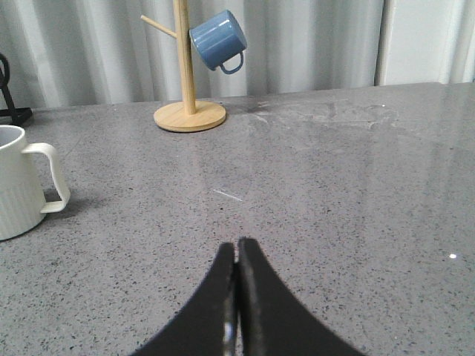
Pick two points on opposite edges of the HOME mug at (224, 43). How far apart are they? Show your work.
Physical size ~ 7.9 cm
Edge pixels: (201, 57), (243, 33)
Size in the image = sqrt((243 - 201)**2 + (57 - 33)**2) = 48 px
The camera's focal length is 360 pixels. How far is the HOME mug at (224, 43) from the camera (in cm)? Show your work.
Depth = focal length * physical size / size in the image = 360 * 7.9 / 48 = 59.2 cm
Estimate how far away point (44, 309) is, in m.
0.28
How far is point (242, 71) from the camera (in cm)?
75.8
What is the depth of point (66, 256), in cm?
33.4
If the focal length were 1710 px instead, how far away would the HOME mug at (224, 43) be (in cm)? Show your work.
Depth = focal length * physical size / size in the image = 1710 * 7.9 / 48 = 281.4 cm
